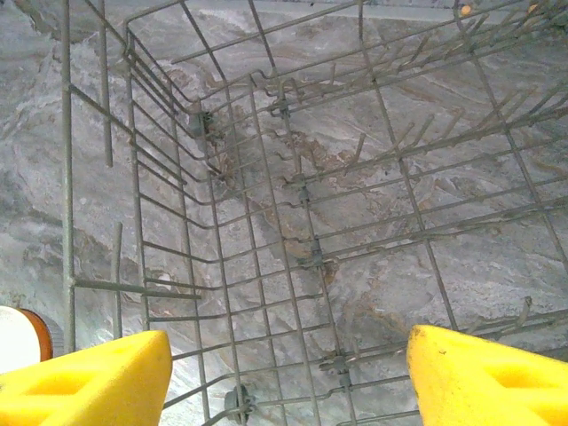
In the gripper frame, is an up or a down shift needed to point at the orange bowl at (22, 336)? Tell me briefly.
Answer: Shift down.
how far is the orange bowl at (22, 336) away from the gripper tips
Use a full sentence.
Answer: Measured at the fingertips, my distance to the orange bowl at (22, 336) is 402 millimetres.
